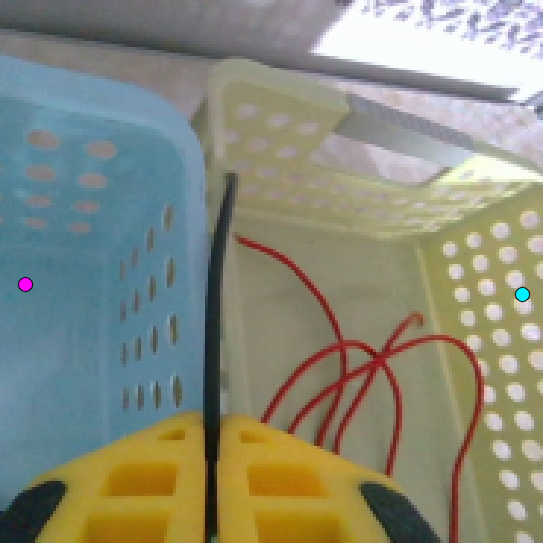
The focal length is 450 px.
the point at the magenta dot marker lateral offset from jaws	Left 2.9 inches
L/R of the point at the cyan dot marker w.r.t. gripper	Right
